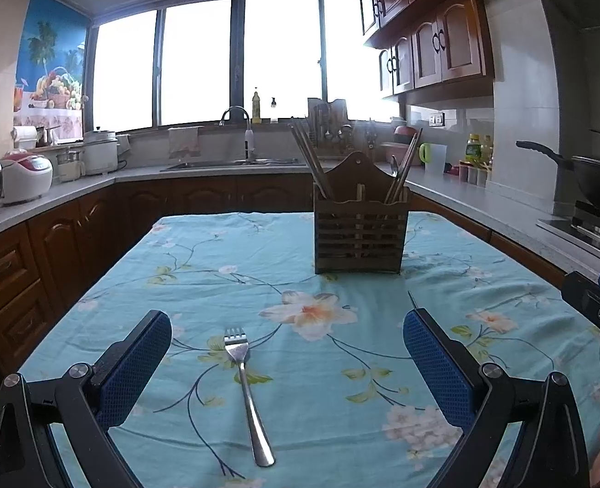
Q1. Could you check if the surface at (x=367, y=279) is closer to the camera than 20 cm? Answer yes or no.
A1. No.

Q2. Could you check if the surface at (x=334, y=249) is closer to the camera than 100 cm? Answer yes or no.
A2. Yes.

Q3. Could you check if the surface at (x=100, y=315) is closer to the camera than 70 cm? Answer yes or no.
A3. Yes.

